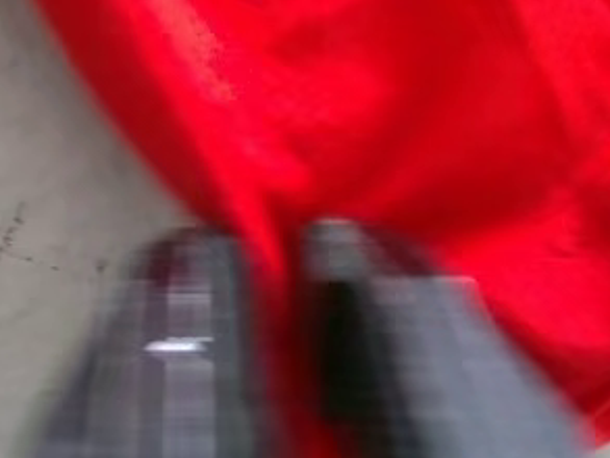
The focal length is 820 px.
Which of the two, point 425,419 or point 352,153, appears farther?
point 352,153

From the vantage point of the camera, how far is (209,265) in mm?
87

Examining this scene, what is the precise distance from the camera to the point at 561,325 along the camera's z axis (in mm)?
100

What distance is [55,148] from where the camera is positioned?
0.09 m

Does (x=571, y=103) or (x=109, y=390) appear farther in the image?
(x=571, y=103)

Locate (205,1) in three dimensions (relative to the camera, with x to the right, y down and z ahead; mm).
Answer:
(-11, -25, 87)

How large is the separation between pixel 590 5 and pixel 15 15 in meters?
0.07

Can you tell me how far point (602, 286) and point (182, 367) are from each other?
54mm

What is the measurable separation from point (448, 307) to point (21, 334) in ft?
0.15

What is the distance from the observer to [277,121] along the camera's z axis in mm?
92

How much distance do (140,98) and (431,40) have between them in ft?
0.11

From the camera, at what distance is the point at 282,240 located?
3.66 inches

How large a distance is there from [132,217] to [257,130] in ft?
0.06

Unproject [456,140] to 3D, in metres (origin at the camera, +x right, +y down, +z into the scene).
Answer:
(0.017, -0.010, 0.095)

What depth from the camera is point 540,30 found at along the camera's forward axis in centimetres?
9.4

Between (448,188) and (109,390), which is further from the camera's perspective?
(448,188)

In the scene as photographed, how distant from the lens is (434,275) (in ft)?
0.28

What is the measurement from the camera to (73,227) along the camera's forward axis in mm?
89

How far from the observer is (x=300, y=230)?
9.4 cm

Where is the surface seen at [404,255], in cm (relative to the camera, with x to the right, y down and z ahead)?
(1.0, 0.3, 8.8)
